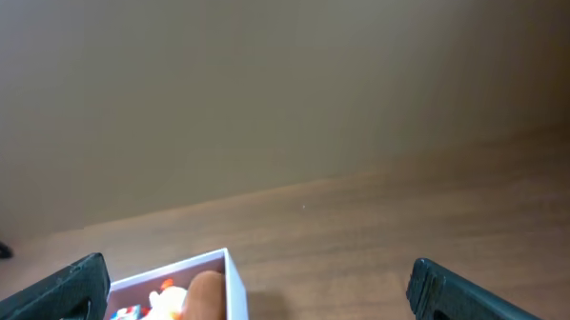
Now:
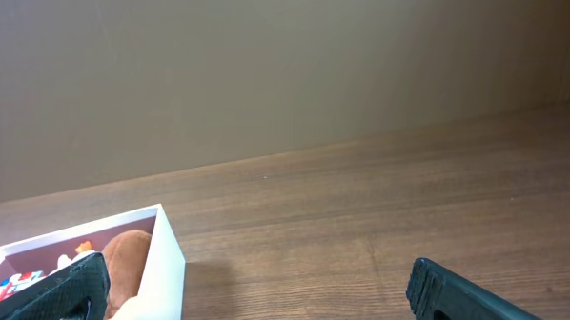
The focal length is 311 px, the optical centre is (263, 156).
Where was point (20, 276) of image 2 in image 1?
[126, 310]
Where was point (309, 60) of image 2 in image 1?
[338, 102]
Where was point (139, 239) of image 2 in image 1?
[215, 280]
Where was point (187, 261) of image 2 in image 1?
[247, 291]
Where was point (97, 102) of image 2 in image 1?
[154, 145]
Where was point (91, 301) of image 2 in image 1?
on the gripper
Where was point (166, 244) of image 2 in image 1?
[235, 283]
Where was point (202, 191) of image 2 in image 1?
[249, 221]
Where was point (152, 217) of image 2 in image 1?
[221, 259]
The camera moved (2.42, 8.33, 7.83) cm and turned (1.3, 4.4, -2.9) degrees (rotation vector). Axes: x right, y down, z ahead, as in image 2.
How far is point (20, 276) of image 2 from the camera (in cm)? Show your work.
In image 1: (126, 310)
Lens distortion: small
Corrected for the turn = (126, 310) rotated by (-1.3, -4.4, 2.9) degrees = (86, 317)
Disparity in x = 86 - 20 = 66 px
Pixels from centre = 86 - 263 = -177 px
Depth = (focal length * move right - pixels from centre * move ahead) / disparity = (311 * 2.42 - (-177) * 7.83) / 66 = (752.62 - (-1385.91)) / 66 = 2138.53 / 66 = 32.4 cm
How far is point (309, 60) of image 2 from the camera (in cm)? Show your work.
In image 1: (338, 102)
Lens distortion: small
Corrected for the turn = (338, 102) rotated by (-1.3, -4.4, 2.9) degrees = (315, 113)
Disparity in y = 113 - 60 = 53 px
Pixels from centre = 113 - 156 = -43 px
Depth = (focal length * move down - pixels from centre * move ahead) / disparity = (311 * 8.33 - (-43) * 7.83) / 53 = (2590.63 - (-336.69)) / 53 = 2927.32 / 53 = 55.2 cm
